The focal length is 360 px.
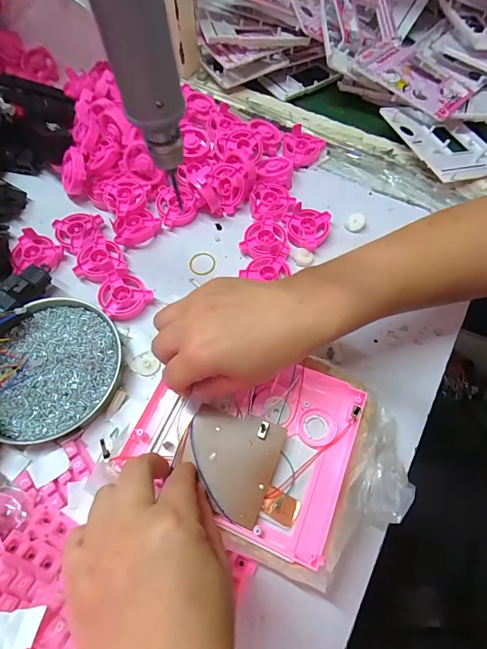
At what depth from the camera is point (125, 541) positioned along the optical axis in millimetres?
180

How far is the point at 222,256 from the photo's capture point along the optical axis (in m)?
0.409

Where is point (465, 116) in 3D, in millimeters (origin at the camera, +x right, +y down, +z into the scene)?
(283, -265, 458)

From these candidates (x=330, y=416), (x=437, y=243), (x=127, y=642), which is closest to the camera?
(x=127, y=642)

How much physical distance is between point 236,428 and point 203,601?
0.129 metres

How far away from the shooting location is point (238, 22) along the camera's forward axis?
515mm

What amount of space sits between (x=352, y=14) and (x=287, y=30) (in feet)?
0.296

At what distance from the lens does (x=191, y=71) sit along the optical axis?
1.704 ft

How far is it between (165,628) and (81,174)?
421 millimetres

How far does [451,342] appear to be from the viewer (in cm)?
35.5

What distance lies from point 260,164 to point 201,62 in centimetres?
20.3

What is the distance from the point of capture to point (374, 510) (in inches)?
10.66

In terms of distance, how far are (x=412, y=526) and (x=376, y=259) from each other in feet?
0.765

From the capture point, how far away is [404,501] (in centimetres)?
26.4

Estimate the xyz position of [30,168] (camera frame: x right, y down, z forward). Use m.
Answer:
(-0.271, -0.199, 0.457)

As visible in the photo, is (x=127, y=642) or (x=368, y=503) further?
(x=368, y=503)

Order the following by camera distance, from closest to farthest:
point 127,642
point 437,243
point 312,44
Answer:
point 127,642, point 437,243, point 312,44

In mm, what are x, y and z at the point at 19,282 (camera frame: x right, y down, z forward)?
(-219, -41, 351)

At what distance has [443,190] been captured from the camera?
436 mm

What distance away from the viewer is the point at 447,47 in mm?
516

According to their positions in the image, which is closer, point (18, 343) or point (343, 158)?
point (18, 343)

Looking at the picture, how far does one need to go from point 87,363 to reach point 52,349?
0.036 meters
